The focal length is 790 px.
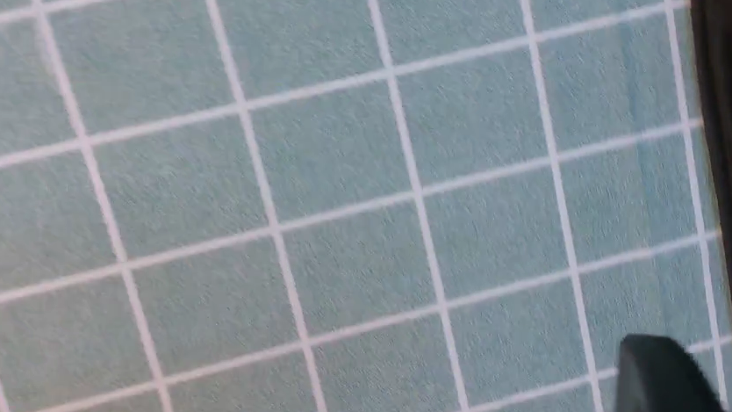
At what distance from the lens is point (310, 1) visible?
241mm

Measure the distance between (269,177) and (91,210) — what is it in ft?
0.177

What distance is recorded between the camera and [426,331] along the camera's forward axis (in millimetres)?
270

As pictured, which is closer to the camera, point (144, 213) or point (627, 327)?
point (144, 213)

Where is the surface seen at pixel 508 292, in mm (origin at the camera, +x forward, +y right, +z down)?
(270, 49, 30)

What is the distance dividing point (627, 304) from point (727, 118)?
0.073 metres

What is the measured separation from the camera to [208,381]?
0.264m

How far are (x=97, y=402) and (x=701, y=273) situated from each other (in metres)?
0.209

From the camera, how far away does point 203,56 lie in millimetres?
242

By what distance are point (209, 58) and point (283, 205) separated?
0.166 feet

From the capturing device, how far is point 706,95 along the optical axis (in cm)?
26.1

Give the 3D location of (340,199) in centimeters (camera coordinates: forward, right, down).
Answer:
(25.6, -0.8, -0.2)

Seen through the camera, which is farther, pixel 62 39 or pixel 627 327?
pixel 627 327

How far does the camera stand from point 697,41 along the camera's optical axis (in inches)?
10.10

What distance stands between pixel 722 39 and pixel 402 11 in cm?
10.7

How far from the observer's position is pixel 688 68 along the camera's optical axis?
260mm

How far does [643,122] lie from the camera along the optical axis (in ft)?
0.860

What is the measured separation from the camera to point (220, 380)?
0.264m

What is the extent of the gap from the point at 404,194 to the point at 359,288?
3.5 centimetres

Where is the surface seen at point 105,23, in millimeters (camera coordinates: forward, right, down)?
(237, -76, -53)

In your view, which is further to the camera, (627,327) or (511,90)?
(627,327)
